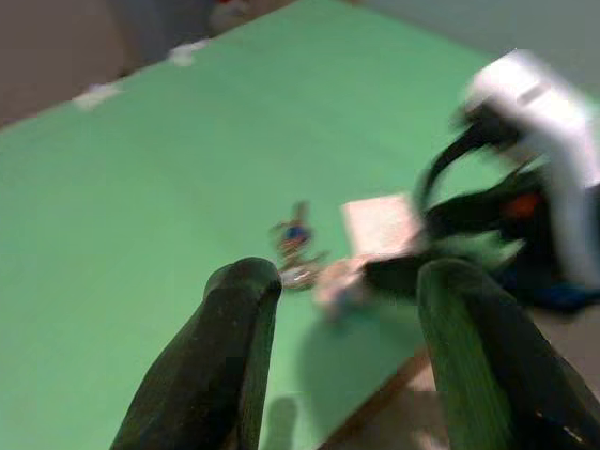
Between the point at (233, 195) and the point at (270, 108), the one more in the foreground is the point at (233, 195).
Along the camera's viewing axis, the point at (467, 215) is 222 mm out.
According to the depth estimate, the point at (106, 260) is 335 mm from the camera.
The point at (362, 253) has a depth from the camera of 317 mm.
